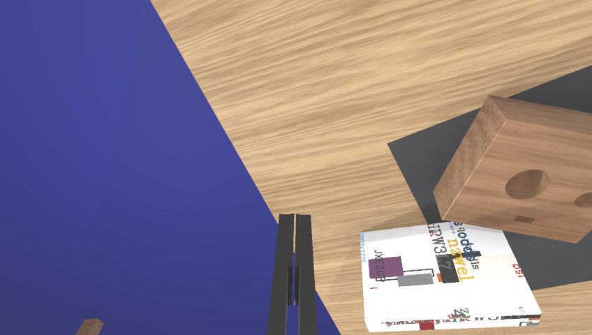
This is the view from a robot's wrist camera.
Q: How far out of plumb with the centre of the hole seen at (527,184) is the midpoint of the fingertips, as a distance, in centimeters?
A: 16.8
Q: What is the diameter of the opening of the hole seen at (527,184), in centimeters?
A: 2.9
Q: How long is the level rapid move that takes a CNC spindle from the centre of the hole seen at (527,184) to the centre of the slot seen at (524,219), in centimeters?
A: 3.8
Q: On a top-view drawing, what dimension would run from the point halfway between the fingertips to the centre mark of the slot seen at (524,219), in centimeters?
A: 19.4
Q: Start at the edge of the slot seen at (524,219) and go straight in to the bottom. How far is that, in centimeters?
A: 0.4
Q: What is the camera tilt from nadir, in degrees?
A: 40
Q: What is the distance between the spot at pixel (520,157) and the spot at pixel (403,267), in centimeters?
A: 13.2
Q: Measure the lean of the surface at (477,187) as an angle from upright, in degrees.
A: 90
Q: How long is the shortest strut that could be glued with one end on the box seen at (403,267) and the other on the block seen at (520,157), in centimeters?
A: 1.5
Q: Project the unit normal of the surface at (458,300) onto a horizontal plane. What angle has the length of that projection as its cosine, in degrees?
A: 0
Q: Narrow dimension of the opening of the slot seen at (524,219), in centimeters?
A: 0.6
